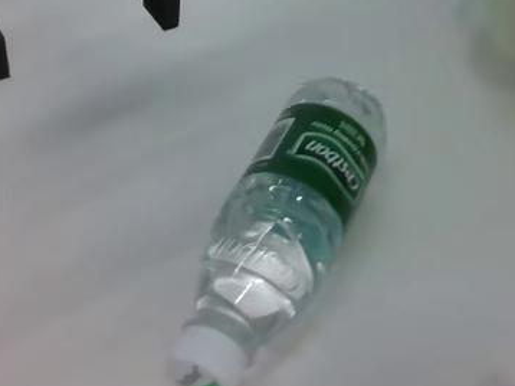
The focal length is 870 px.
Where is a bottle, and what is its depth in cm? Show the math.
Pixel: (286, 213)
Opposite edges: (221, 209), (328, 269)
Apparent span = √((328 − 221)² + (269 − 209)²) = 123 px
Actual span ≈ 5.8 cm
Depth = focal length × actual span / apparent span = 870 × 5.8 / 123 = 41.0 cm
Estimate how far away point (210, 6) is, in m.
0.676
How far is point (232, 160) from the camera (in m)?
0.527
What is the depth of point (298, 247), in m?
0.398
